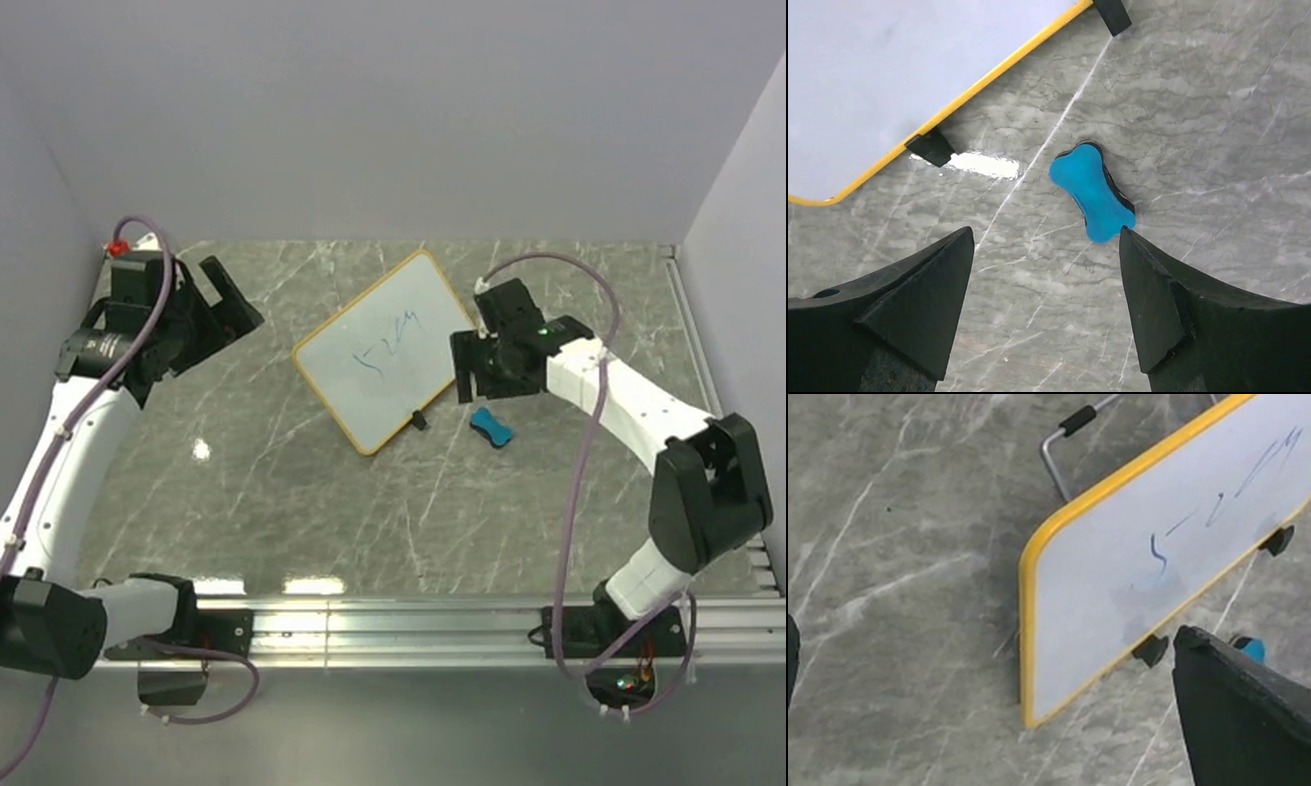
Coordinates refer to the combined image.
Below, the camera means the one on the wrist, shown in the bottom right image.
### The surface at (1205, 450) from the whiteboard at (1213, 512), distance? Tell me briefly.
Looks like 3.3 in.

### The surface at (980, 675) from the surface at (885, 594), distance? Tell me briefly.
Looks like 3.3 in.

### The surface at (839, 576) from the surface at (1016, 467), distance? Tell me briefly.
Looks like 5.2 in.

### The surface at (808, 749) from the surface at (946, 574), distance? Tell me briefly.
Looks like 5.1 in.

### Check: the whiteboard at (1213, 512) nearer than 10 in to camera?
No

### Would the surface at (808, 749) be more than 9 in from the camera in this shot?
Yes

### Looking at this photo, what's the depth of the surface at (839, 576)? Tell me briefly.
It's about 14.6 in away.

